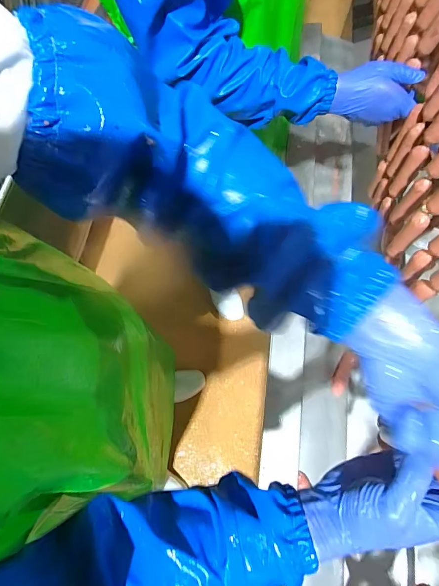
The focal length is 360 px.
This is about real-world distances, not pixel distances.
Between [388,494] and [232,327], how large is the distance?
1.140 metres

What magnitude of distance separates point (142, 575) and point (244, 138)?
358mm

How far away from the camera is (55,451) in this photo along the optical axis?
9.88 inches

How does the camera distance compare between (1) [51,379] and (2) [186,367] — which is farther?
(2) [186,367]

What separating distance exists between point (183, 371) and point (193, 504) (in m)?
1.026

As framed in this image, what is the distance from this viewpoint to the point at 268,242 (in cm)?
25.2

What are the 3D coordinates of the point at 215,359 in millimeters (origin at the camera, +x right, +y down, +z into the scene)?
(-16, 254, 1413)

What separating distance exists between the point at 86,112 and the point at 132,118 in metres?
0.026

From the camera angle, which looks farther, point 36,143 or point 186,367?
point 186,367

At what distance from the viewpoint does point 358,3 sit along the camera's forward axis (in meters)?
1.441

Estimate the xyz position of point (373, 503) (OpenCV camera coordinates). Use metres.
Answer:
(0.123, 0.166, 0.293)

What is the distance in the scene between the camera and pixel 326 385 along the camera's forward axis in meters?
0.750

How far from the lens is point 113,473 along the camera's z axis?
1.184ft

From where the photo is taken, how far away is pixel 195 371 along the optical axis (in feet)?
4.493

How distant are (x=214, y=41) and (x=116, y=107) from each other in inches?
13.09

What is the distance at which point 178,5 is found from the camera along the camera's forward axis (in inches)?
15.83

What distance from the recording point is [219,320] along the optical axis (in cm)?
143.5

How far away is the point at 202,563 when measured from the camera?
0.306 m

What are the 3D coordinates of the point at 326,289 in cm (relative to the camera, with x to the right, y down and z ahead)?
(7.2, -0.3, 24.3)

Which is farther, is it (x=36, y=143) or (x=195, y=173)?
(x=195, y=173)

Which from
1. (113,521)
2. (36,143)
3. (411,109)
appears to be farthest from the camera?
(411,109)

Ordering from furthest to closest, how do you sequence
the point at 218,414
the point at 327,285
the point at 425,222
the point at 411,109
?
the point at 218,414, the point at 411,109, the point at 425,222, the point at 327,285

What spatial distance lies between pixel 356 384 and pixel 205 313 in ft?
2.507
